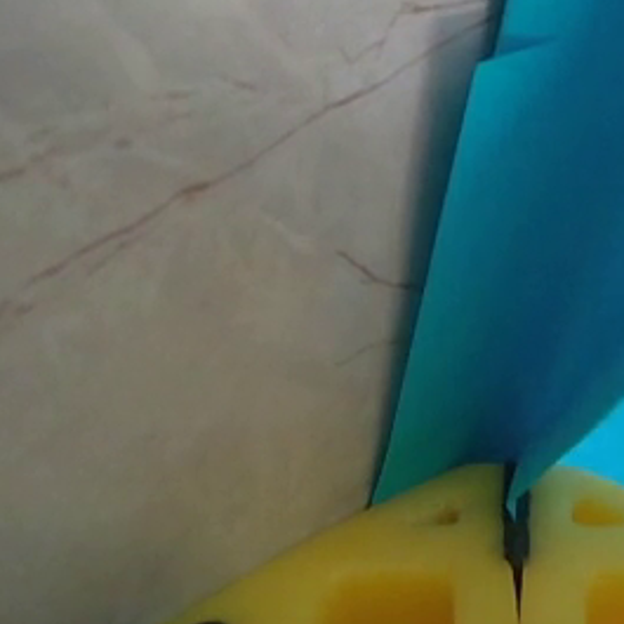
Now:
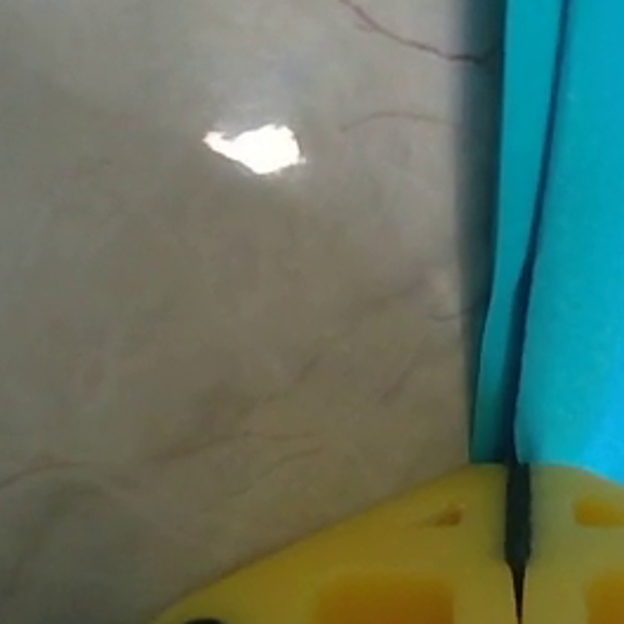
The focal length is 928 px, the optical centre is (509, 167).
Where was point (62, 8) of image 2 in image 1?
[138, 320]
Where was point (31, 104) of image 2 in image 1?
[100, 402]
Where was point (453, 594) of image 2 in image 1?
on the gripper
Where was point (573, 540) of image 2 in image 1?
on the gripper
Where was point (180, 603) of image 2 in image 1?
on the gripper
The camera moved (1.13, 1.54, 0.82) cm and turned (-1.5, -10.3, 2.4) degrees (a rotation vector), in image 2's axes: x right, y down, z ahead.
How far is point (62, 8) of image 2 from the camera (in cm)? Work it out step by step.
Same point in image 1: (138, 320)
Lens distortion: small
Corrected for the turn = (138, 320) rotated by (1.5, 10.3, -2.4) degrees = (327, 299)
Disparity in y = 299 - 8 = 291 px
Pixels from centre = 299 - 167 = 132 px
Depth = (focal length * move down - pixels from centre * move ahead) / disparity = (928 * 1.54 - 132 * 0.82) / 291 = (1429.12 - 108.24) / 291 = 1320.88 / 291 = 4.5 cm
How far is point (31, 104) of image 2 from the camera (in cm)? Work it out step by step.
Same point in image 1: (100, 402)
Lens distortion: small
Corrected for the turn = (100, 402) rotated by (1.5, 10.3, -2.4) degrees = (297, 376)
Disparity in y = 376 - 104 = 272 px
Pixels from centre = 376 - 167 = 209 px
Depth = (focal length * move down - pixels from centre * move ahead) / disparity = (928 * 1.54 - 209 * 0.82) / 272 = (1429.12 - 171.38) / 272 = 1257.74 / 272 = 4.6 cm
